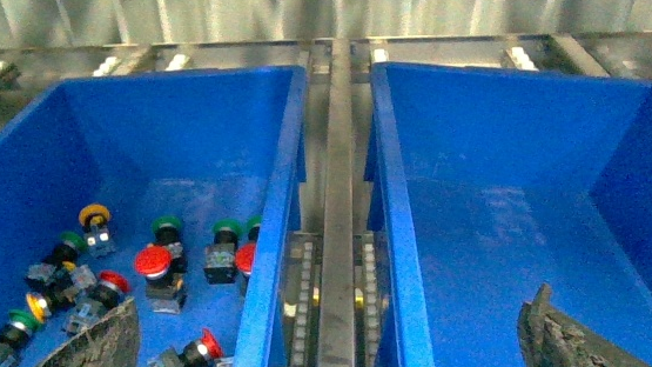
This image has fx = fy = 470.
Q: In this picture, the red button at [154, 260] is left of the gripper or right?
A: Left.
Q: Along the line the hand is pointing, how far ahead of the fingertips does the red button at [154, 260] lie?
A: 330 millimeters.
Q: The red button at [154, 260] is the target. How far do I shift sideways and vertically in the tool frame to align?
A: Left 150 millimeters / down 222 millimeters.
